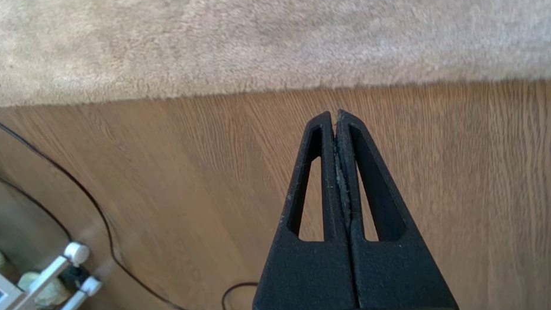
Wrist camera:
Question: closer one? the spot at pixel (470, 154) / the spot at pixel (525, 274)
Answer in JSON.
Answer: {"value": "spot at pixel (470, 154)"}

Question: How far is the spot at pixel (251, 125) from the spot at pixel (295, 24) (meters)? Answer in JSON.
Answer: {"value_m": 0.144}

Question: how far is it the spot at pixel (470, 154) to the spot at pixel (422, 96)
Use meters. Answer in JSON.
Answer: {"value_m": 0.076}

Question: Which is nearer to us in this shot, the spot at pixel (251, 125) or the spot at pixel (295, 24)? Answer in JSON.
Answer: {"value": "spot at pixel (295, 24)"}

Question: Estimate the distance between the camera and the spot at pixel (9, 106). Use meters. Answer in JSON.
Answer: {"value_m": 0.670}

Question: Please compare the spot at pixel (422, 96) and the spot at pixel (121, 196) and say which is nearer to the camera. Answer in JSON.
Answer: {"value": "spot at pixel (422, 96)"}

